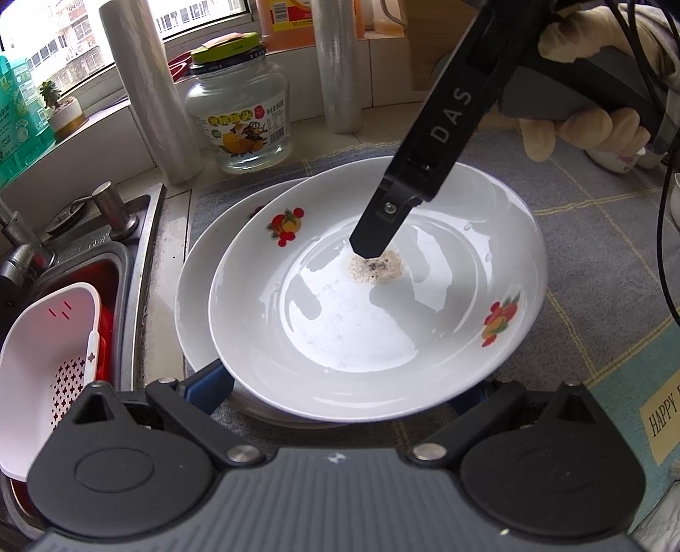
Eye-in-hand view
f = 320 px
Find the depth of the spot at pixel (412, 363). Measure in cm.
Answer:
Estimated at 13.6 centimetres.
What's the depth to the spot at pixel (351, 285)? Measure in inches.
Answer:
That's 7.0 inches.
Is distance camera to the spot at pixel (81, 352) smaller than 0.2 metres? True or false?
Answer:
False
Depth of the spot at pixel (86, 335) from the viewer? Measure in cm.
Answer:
About 26.6 centimetres from the camera.
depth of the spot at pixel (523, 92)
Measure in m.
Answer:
Roughly 0.108 metres.
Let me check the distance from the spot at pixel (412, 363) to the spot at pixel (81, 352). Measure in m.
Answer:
Somewhere around 0.356 metres.
